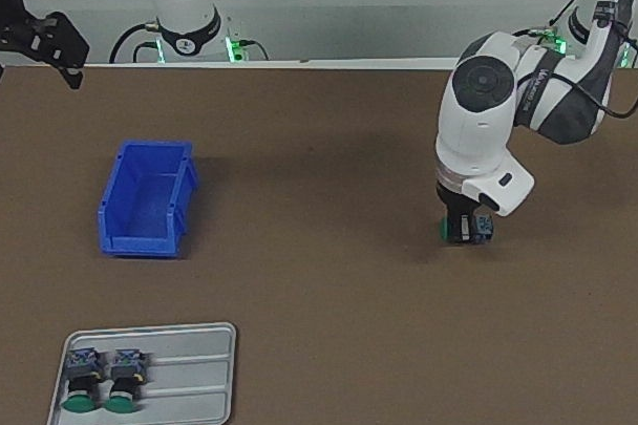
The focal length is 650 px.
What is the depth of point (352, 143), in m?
1.138
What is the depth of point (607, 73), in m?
0.747
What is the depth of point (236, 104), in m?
1.185
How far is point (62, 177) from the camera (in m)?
1.080
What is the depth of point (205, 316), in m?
0.939
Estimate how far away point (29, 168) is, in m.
1.090
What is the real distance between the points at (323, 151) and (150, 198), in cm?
29.6
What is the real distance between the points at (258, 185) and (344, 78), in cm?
28.8
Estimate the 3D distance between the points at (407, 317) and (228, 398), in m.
0.272
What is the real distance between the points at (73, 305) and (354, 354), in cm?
41.8
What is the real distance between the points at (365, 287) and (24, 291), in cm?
50.5
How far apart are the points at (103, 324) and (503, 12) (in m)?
1.453
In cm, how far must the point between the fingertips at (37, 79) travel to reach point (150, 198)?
35.5
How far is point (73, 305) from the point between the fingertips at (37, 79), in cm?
37.0
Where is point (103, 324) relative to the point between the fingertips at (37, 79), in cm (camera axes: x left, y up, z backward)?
1.3, -31.7, -19.6
